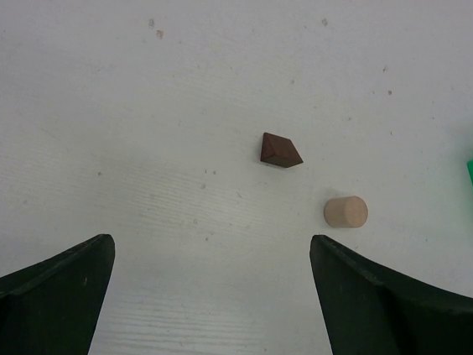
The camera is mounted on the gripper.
how wide is the tan cylinder, more than 0.019 metres? Return a boolean.
True
I'm about to grab the small dark brown block. How wide is it? I need it in metres. A rough figure will do. Reply in plain English.
The span of the small dark brown block from edge to edge is 0.03 metres.
